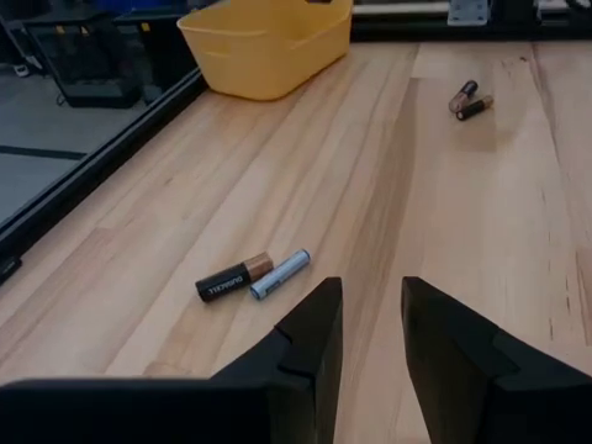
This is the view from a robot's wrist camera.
nearer item, the spot at (276, 186) vs the spot at (357, 324): the spot at (357, 324)
the spot at (83, 363) depth: 9.3 inches
the spot at (78, 374) z distance from camera: 9.1 inches
shallower of the spot at (465, 381) and the spot at (109, 99): the spot at (465, 381)
the spot at (336, 338) distance from viewpoint: 3.2 inches
true distance the spot at (357, 324) to the spot at (336, 338): 5.8 inches
